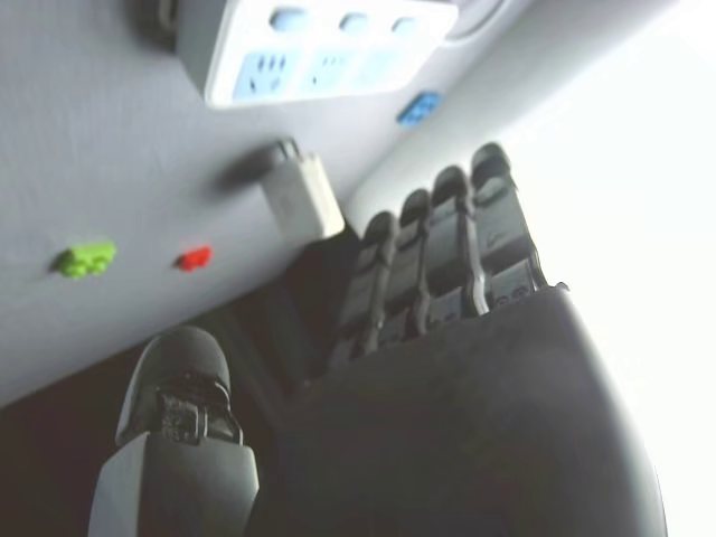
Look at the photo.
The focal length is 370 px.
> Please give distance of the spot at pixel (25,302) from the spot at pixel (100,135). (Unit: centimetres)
19.5 cm
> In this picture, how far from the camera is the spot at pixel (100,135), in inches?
7.9 in
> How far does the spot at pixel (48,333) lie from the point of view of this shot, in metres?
0.372 m
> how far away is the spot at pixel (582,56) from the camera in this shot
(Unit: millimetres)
391 mm
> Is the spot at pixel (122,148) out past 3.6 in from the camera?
yes
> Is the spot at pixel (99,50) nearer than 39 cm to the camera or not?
yes
